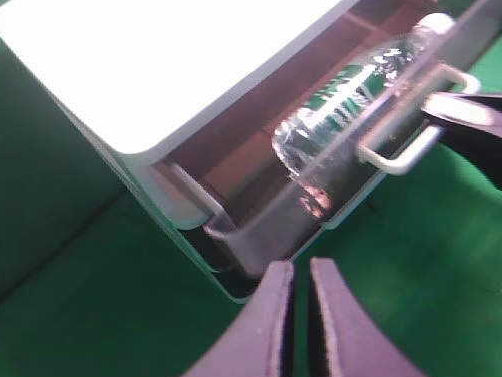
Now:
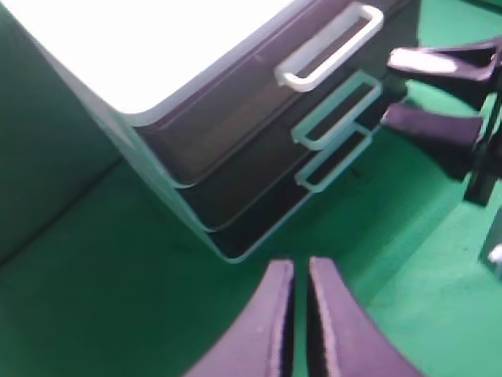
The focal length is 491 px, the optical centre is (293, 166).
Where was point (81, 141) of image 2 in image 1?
[82, 174]
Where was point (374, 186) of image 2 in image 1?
[391, 219]
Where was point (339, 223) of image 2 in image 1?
[355, 259]
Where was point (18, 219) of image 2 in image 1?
[15, 256]
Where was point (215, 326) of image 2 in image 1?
hidden
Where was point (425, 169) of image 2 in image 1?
[446, 201]
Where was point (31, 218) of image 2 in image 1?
[29, 255]
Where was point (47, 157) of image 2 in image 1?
[46, 192]
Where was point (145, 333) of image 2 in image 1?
out of view
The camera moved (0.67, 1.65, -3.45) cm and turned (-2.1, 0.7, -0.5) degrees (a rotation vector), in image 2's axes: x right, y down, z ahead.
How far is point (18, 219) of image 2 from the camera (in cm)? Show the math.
In image 1: (15, 256)
Lens distortion: small
Without the rotation = (15, 256) rotated by (2.1, -0.7, 0.5) degrees = (8, 236)
Shift in y = 236 - 219 = 17 px
Pixels from centre = 236 - 166 = 70 px
Depth = (focal length × move down - pixels from centre × move ahead) / shift = (491 × 1.65 - 70 × (-3.45)) / 17 = (810.15 - (-241.5)) / 17 = 1051.65 / 17 = 61.9 cm
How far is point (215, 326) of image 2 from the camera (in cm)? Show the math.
In image 1: hidden, so can't triangulate
Depth by eye ≈ 56.3 cm
